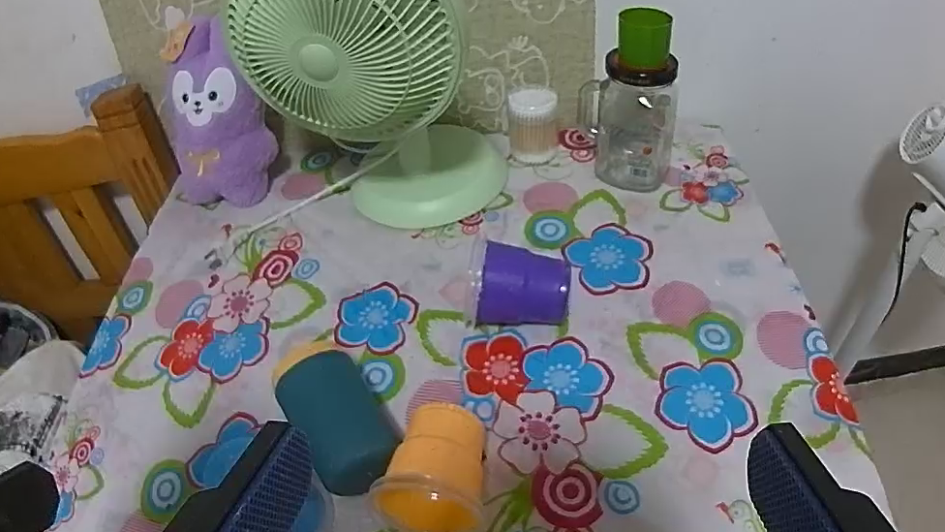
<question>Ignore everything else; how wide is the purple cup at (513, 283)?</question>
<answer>7.9 cm</answer>
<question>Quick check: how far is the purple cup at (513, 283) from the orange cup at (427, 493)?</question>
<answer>18.3 cm</answer>
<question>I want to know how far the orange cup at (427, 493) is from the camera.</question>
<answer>35.2 cm</answer>
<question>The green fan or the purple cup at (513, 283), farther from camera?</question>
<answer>the purple cup</answer>
